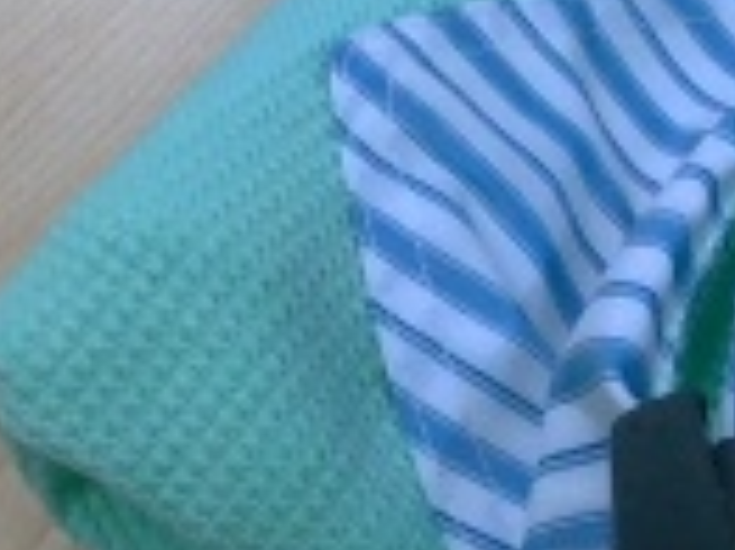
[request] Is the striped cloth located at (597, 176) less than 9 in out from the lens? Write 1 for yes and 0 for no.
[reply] 1
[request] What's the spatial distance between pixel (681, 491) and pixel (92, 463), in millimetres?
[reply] Somewhere around 71 mm.
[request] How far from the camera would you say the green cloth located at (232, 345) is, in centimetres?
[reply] 14.0 cm.
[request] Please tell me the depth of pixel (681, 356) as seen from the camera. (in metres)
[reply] Depth: 0.136 m.
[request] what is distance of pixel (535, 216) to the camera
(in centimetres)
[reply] Maybe 14.5 cm.
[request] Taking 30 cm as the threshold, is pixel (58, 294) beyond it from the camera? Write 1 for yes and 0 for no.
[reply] 0
